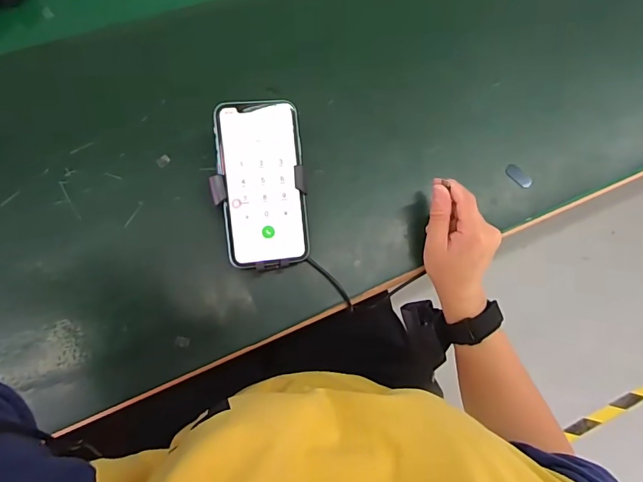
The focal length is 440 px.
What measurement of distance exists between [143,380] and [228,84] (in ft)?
0.997

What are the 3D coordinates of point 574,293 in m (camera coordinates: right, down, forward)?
(0.769, 0.160, 1.329)

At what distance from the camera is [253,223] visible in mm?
401

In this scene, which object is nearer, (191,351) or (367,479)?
(367,479)

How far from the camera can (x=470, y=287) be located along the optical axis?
16.36 inches

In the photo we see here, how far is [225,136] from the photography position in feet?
1.288

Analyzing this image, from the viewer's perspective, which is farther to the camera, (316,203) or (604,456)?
(604,456)

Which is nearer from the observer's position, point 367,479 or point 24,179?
point 367,479

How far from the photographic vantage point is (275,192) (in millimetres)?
405

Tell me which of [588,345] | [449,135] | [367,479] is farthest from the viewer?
[588,345]

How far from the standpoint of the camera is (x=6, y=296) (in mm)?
384

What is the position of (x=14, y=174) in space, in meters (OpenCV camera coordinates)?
(-0.290, -0.063, 0.410)

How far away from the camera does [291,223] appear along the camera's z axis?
1.343 ft

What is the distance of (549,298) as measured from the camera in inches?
53.82

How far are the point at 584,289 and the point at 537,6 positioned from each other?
1.050 metres

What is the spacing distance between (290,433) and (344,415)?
0.047 m

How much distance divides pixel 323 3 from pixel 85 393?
0.464m

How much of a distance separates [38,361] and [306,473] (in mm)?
274

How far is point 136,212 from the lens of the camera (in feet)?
1.365

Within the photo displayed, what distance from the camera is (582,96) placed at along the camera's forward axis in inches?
20.05

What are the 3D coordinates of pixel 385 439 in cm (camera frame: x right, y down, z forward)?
(4.2, 13.1, 28.8)

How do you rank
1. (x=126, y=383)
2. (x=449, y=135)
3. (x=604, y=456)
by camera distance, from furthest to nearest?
(x=604, y=456) > (x=449, y=135) > (x=126, y=383)

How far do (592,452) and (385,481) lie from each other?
3.770ft
